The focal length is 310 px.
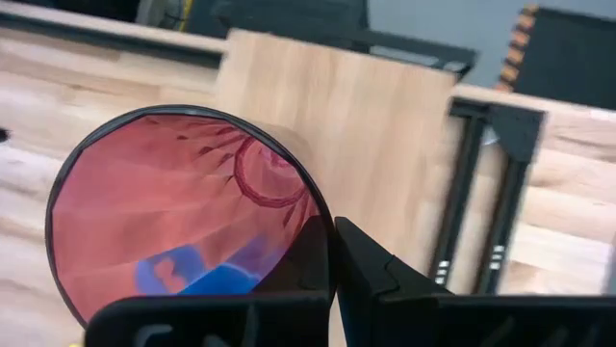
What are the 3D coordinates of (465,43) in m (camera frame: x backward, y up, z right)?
(-1.229, 0.527, 0.636)

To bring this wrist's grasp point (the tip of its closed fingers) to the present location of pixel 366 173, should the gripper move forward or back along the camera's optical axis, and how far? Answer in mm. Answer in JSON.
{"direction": "forward", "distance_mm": 149}

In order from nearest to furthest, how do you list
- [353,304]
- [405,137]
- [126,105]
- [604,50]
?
1. [353,304]
2. [405,137]
3. [126,105]
4. [604,50]

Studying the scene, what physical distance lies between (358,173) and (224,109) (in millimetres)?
132

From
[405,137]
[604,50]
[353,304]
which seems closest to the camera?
[353,304]

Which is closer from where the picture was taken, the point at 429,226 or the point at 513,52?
the point at 429,226

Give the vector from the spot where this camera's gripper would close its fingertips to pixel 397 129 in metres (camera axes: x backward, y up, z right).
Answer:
(-0.145, 0.057, 0.064)

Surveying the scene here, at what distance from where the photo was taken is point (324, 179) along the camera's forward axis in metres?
0.264

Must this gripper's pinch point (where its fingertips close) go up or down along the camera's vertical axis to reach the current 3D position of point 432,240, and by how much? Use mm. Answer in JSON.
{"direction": "down", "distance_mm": 62}

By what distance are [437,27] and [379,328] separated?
143.7 centimetres

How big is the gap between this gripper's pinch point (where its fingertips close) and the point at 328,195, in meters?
0.154

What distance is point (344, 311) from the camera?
0.088 meters

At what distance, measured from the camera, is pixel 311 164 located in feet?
0.872

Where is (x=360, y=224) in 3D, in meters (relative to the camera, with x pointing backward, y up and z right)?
(-0.259, -0.039, 0.046)

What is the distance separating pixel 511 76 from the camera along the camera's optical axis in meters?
1.179

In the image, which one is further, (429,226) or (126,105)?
(126,105)

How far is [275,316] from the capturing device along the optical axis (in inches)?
1.40

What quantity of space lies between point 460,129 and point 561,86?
42.61 inches

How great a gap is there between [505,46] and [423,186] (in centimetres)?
128.3

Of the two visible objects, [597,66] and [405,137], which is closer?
[405,137]

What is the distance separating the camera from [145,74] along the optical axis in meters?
0.461

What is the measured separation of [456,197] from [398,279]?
13.72 inches

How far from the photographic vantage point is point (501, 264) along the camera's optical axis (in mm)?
362

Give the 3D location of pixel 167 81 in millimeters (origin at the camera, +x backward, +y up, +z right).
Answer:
(-455, 139, -202)

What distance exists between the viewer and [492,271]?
36.4 cm

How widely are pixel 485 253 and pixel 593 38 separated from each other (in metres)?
1.252

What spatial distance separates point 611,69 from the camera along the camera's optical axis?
1.098 meters
